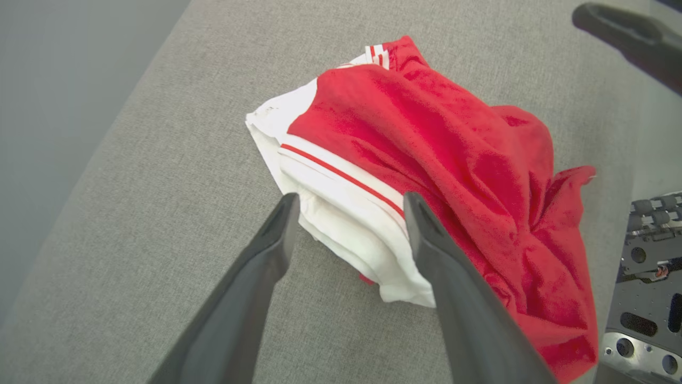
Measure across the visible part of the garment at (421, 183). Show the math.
Real size ~ 26.7 cm
Edge pixels: (280, 95), (591, 291)
Apparent size = sqrt((591 - 280)**2 + (291 - 95)**2) = 368 px
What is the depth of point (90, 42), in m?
0.37
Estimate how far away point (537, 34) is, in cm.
23.8
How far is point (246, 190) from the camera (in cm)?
21.3
